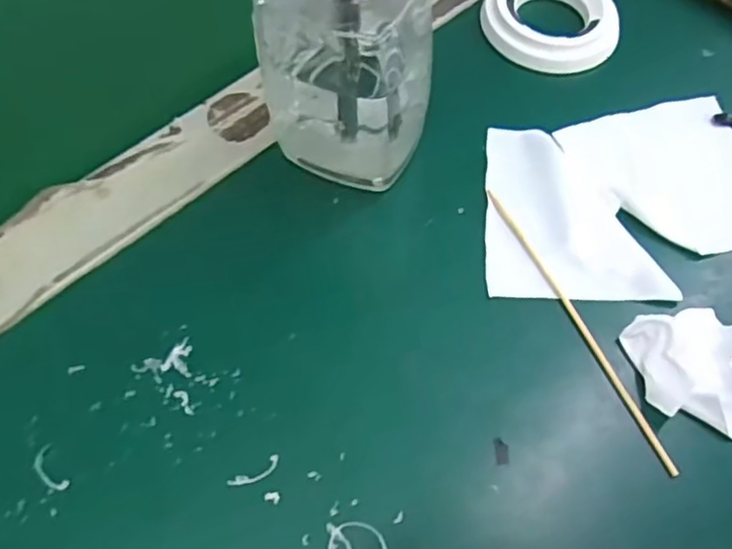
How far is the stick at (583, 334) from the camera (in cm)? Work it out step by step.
Opposite edges: (490, 191), (678, 476)
Actual span ≈ 14.5 cm
Span in the image = √((678 − 490)² + (476 − 191)²) = 341 px
Focal length ≈ 670 px
Depth = focal length × actual span ÷ span in the image = 670 × 14.5 ÷ 341 = 28.5 cm
